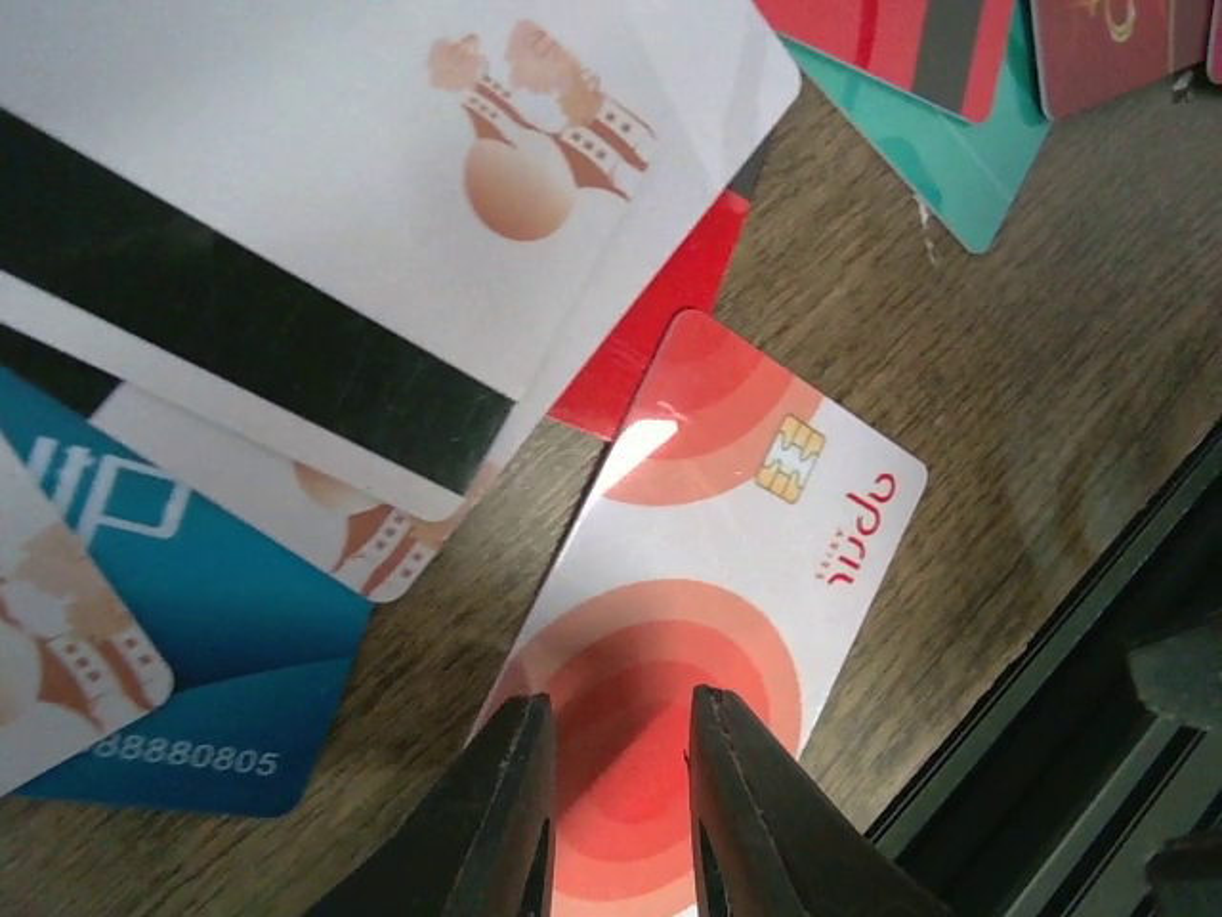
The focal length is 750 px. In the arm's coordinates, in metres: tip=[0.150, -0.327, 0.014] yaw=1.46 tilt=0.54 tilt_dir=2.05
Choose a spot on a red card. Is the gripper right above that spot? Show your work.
Red card: at (940, 48)
Where the gripper would land: (598, 713)
Gap right in the image ≈ 0.055 m
Gap up in the image ≈ 0.092 m
Image right, in the arm's axes = (cos(yaw), sin(yaw)) = (cos(1.46), sin(1.46)) = (0.111, 0.994)
Image up, in the arm's axes = (-sin(yaw), cos(yaw)) = (-0.994, 0.111)
Move = gap right × image right + gap up × image up = 0.055 × (0.111, 0.994) + 0.092 × (-0.994, 0.111) = (-0.085, 0.065) m
Goal = tip + move = (0.150, -0.327) + (-0.085, 0.065) = (0.065, -0.262) m
Distance to move = √((-0.085)² + 0.065²) = 0.107 m
Lined up (within 0.02 m)? 0.107 ≥ 0.02, so no
